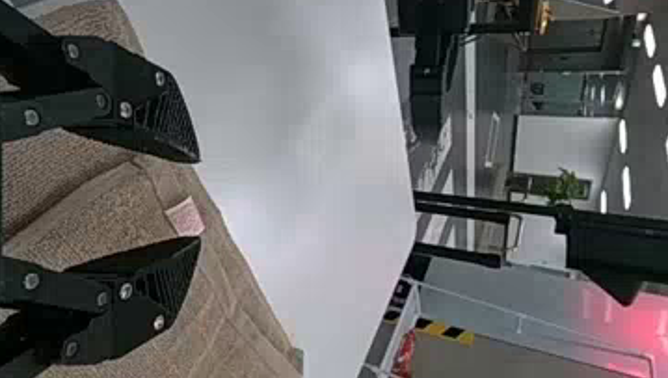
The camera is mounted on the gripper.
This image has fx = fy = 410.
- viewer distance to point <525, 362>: 208 centimetres.
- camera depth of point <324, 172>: 49 centimetres.
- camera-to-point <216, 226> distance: 33 centimetres.
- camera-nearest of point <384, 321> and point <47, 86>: Point <47, 86>.
